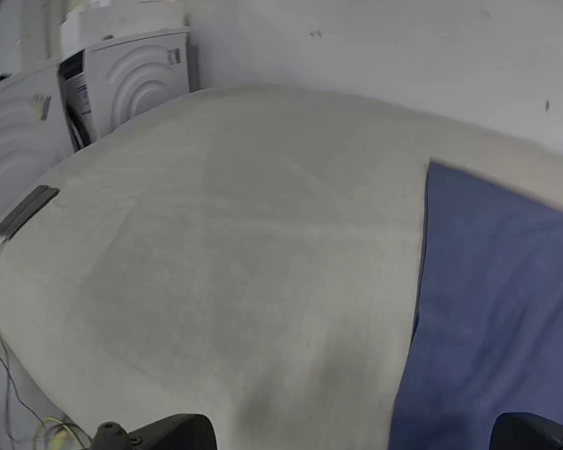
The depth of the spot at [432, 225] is 11.7 in.
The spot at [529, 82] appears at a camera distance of 28.1 in.
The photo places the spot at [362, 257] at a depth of 10.4 in.
